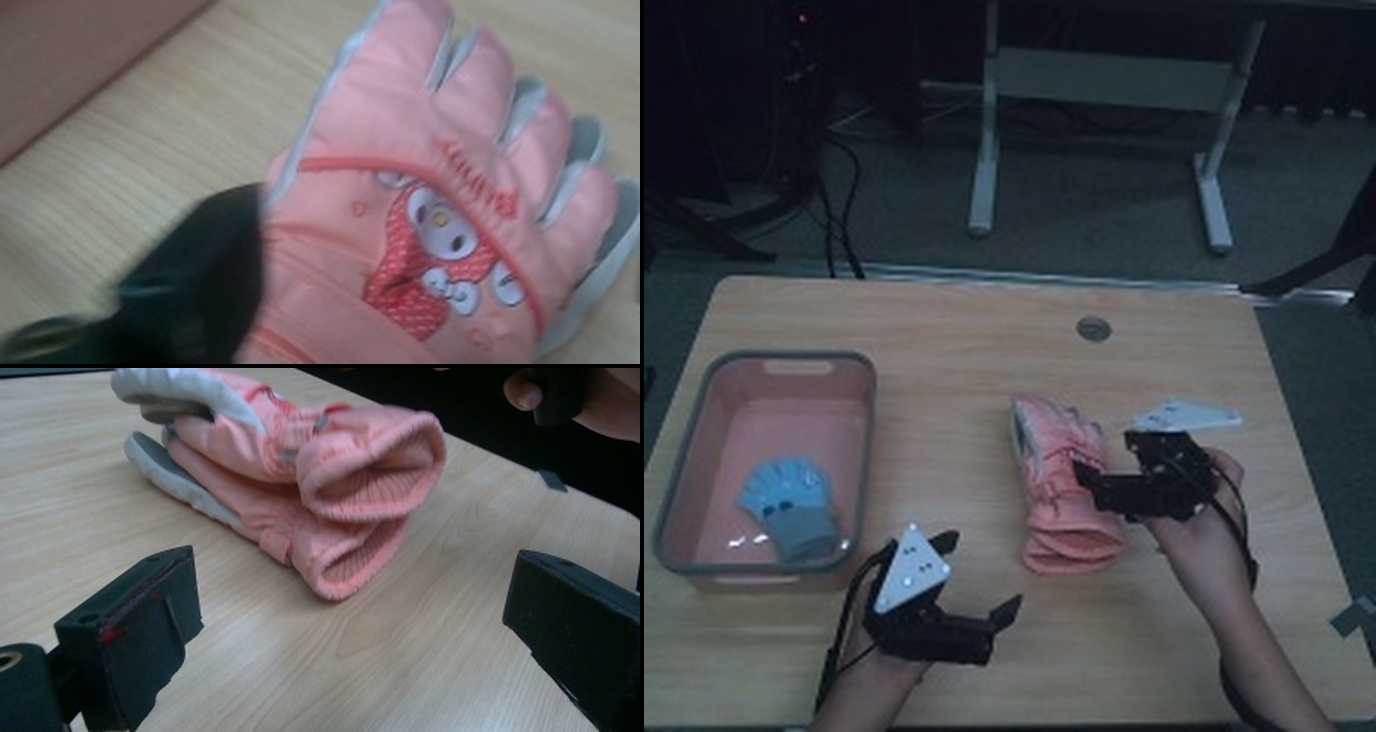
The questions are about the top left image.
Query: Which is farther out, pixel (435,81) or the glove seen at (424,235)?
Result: Pixel (435,81)
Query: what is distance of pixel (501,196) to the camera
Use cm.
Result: 14.5 centimetres
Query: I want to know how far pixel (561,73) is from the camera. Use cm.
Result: 27.3 centimetres
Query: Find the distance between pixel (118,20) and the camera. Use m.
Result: 0.318 metres
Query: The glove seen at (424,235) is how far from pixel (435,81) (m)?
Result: 0.052 metres
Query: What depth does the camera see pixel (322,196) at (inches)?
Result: 5.5 inches
